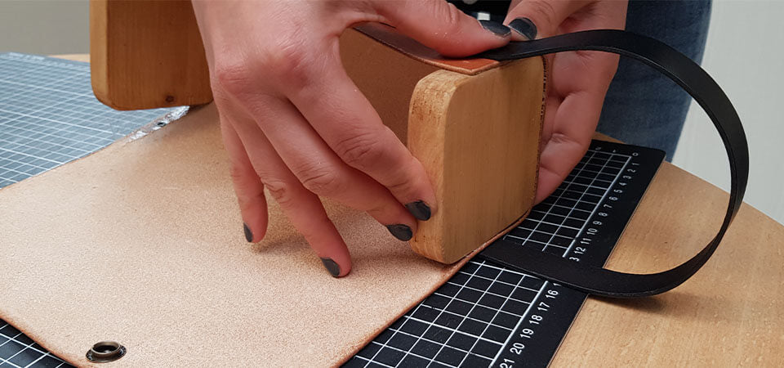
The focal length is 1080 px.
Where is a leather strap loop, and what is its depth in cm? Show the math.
Position in the image: (710, 108)
Edges: (603, 294), (659, 42)
Size in pixels = √((659 − 603)² + (294 − 42)²) = 258 px
Actual size ≈ 11.3 cm
Depth = focal length × actual size ÷ size in pixels = 1080 × 11.3 ÷ 258 = 47.3 cm
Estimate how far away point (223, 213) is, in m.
0.560
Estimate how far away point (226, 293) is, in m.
0.480
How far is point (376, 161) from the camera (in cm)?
46.2
